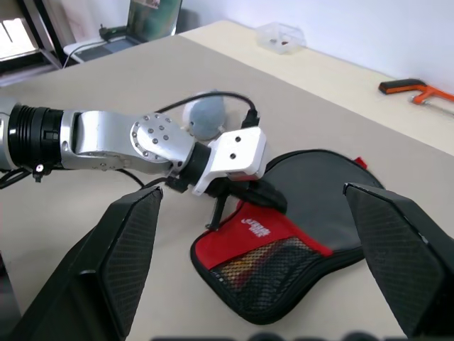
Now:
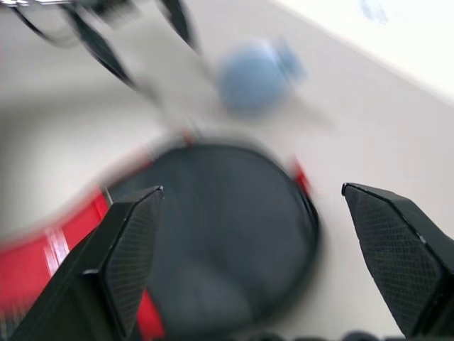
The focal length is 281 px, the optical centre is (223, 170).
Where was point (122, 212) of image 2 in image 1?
on the gripper
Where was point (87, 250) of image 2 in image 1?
on the gripper
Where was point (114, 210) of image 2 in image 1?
on the gripper
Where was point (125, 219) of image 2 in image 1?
on the gripper
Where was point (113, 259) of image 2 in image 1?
on the gripper
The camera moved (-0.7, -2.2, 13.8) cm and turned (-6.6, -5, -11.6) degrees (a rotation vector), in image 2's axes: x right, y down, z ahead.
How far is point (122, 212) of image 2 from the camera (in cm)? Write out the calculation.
Same point in image 1: it moves with the camera, so can't triangulate
Estimated depth ≈ 7.5 cm
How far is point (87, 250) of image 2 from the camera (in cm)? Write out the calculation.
Same point in image 1: it moves with the camera, so can't triangulate
Estimated depth ≈ 6.3 cm
